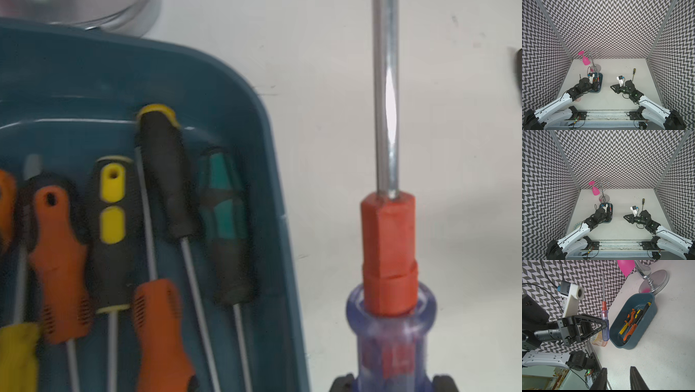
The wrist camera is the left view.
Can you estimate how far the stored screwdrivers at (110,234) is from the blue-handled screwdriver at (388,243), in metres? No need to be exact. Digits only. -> 0.19
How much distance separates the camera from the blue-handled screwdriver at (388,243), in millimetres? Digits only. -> 73
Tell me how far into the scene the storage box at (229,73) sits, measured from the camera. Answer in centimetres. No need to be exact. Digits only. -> 24
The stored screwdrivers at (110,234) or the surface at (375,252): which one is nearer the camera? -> surface at (375,252)
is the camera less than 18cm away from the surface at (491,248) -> No.
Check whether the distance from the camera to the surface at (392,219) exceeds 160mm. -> No.
